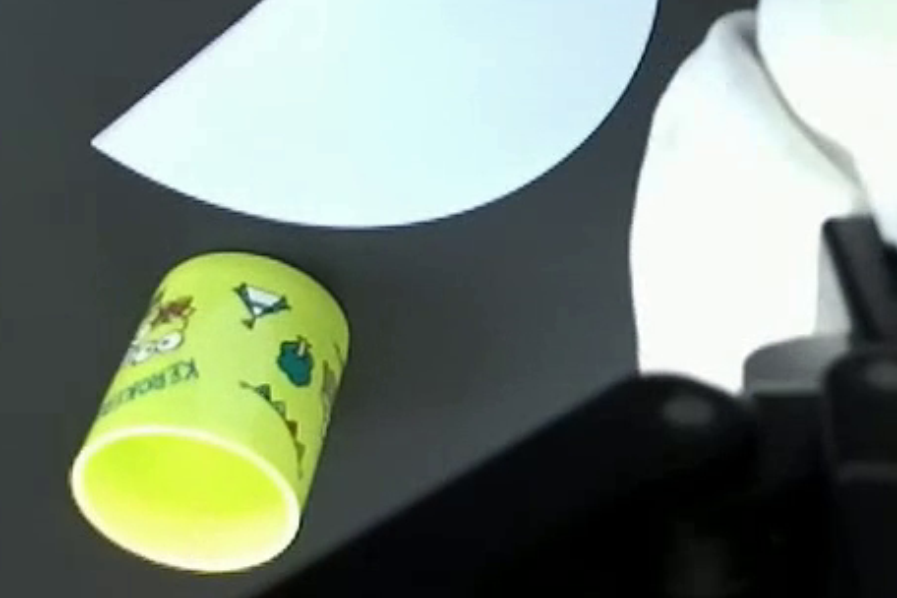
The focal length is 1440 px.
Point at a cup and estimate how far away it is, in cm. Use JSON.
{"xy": [207, 433], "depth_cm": 52.7}
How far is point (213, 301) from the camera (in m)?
0.579
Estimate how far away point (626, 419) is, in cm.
11.8
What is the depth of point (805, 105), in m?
0.167
